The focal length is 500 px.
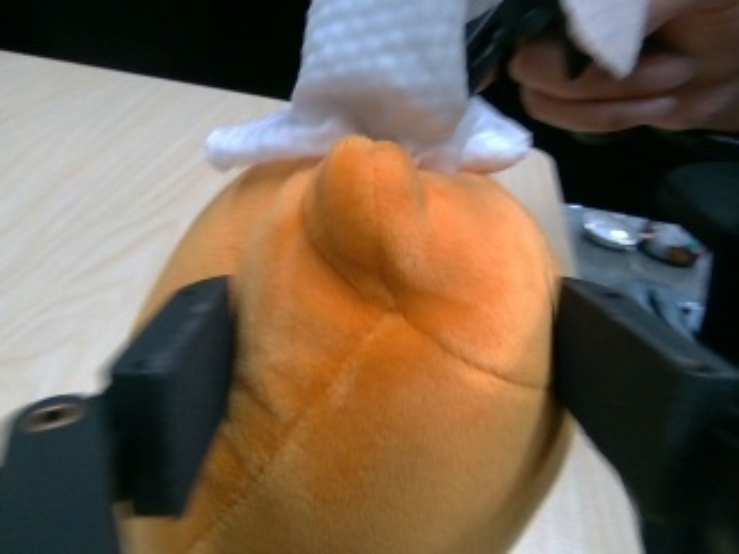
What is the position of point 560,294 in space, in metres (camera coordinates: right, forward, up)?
(0.036, 0.097, -0.003)

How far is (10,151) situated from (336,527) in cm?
36.4

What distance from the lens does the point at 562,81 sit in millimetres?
177

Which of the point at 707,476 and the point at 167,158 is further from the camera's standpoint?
the point at 167,158

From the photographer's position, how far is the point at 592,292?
92 mm

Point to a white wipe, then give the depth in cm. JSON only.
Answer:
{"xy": [384, 88], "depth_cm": 9.8}

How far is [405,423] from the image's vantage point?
0.079 meters

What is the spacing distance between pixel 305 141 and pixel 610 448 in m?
0.079

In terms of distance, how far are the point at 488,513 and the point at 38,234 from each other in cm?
27.4

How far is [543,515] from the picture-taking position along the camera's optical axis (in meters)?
0.179

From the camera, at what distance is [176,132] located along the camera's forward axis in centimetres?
37.5

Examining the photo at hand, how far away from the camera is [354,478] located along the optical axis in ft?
0.257

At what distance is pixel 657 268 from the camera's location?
151.5 centimetres

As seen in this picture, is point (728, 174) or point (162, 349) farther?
point (728, 174)

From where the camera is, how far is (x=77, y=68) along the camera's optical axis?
45.7 cm

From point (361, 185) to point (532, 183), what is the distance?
1.058 ft

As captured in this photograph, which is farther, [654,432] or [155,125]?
[155,125]

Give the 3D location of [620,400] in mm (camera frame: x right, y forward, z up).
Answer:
(38, 78, -19)
